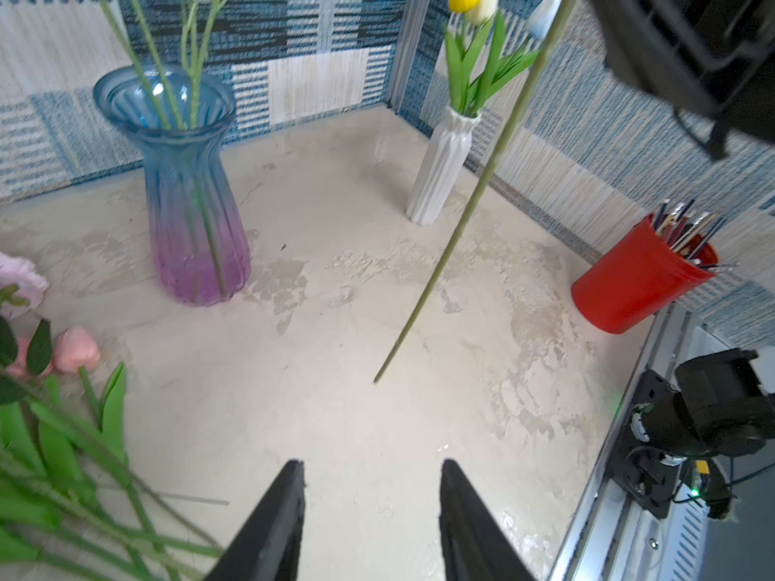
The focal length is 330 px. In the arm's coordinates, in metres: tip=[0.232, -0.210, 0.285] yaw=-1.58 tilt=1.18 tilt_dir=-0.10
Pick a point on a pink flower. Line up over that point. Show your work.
Pink flower: at (77, 350)
Going straight down, the gripper lands at: (312, 552)
Gap right in the image ≈ -0.244 m
Gap up in the image ≈ 0.143 m
Image right, in the arm's axes = (cos(yaw), sin(yaw)) = (cos(-1.58), sin(-1.58)) = (-0.009, -1.000)
Image up, in the arm's axes = (-sin(yaw), cos(yaw)) = (1.000, -0.009)
Move = gap right × image right + gap up × image up = -0.244 × (-0.009, -1.000) + 0.143 × (1.000, -0.009) = (0.145, 0.243) m
Target = tip + move = (0.232, -0.210) + (0.145, 0.243) = (0.377, 0.033) m
Length of the move = √(0.145² + 0.243²) = 0.283 m
Lined up already (within 0.02 m)? 0.283 ≥ 0.02, so no
